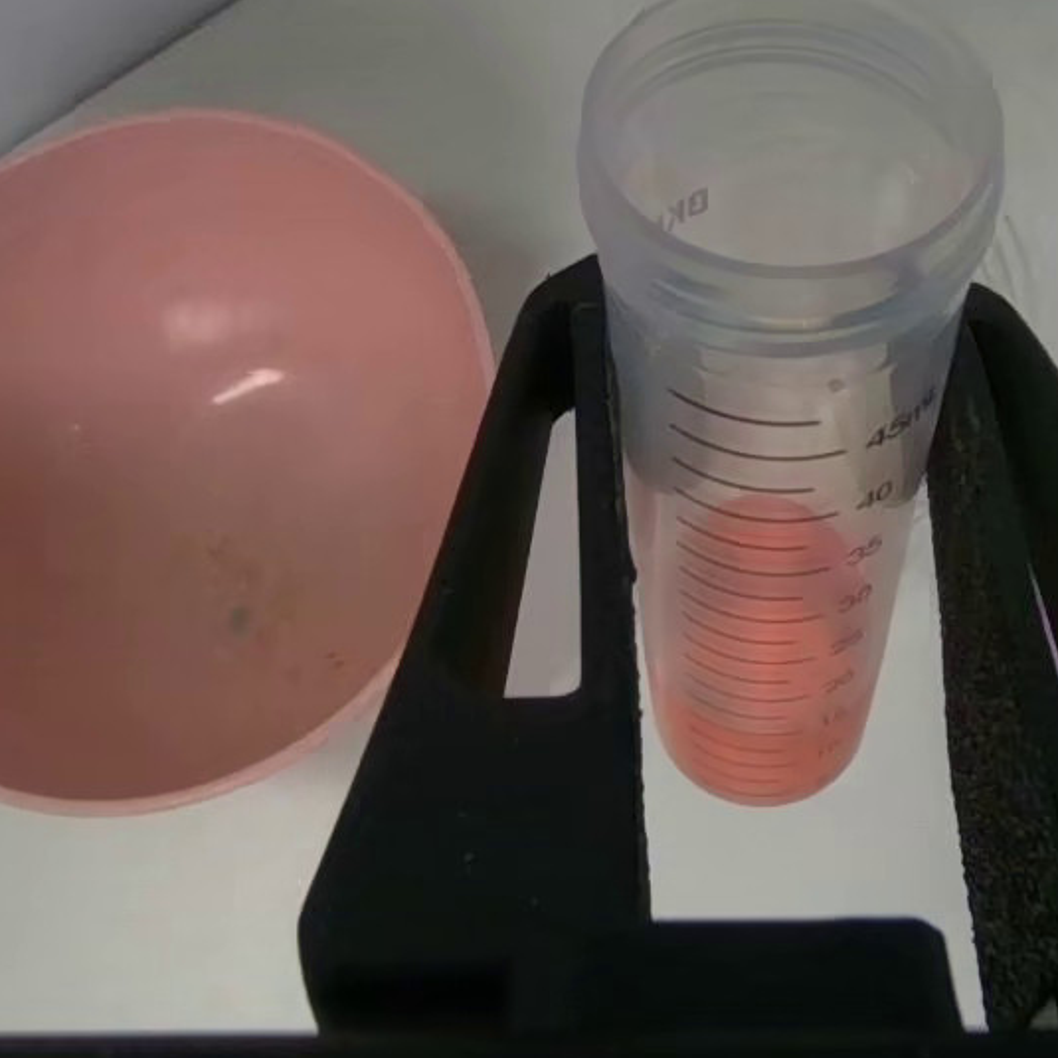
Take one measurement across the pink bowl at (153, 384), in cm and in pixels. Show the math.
Physical size ≈ 14.9 cm
Edge pixels: (15, 801), (244, 116)
Size in pixels = sqrt((244 - 15)^2 + (801 - 116)^2) = 722 px
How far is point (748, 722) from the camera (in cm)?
14.3
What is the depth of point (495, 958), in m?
0.065
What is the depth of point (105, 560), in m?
0.319
